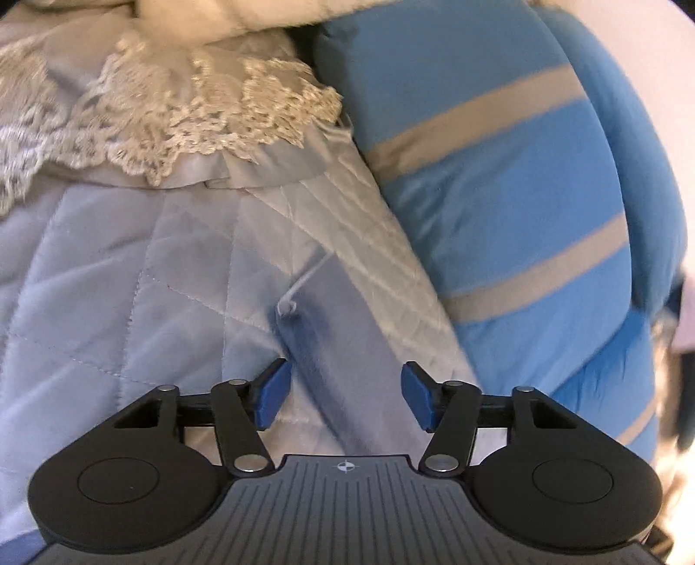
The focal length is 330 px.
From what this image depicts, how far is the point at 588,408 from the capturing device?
1.273 ft

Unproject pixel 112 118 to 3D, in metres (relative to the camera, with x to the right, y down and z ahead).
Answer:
(-0.107, -0.080, 0.104)

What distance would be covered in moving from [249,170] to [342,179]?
0.135 metres

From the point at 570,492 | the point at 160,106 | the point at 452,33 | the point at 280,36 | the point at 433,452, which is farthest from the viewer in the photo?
the point at 280,36

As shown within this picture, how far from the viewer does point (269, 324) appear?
0.168m

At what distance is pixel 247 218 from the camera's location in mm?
184

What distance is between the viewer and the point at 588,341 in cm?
38.2

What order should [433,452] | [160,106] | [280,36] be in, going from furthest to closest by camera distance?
[280,36] → [160,106] → [433,452]

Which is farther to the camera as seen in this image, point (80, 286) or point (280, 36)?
point (280, 36)

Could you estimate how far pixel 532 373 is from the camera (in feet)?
1.263

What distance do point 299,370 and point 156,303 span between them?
0.279 ft

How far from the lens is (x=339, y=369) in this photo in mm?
195

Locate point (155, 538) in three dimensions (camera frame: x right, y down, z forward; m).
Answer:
(-0.031, 0.041, 0.035)

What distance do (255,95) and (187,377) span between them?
0.217 m

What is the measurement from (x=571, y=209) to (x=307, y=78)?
34.5cm

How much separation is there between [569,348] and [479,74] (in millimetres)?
378

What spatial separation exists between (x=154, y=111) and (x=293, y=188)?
0.125 metres

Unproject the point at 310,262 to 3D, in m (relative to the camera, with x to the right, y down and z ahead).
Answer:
(-0.024, -0.021, 0.222)

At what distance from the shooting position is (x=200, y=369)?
12.4 cm

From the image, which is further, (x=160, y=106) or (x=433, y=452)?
(x=160, y=106)

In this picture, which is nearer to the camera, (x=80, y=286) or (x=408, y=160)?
(x=80, y=286)

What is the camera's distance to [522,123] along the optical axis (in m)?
0.290

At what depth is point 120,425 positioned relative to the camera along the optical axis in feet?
0.227
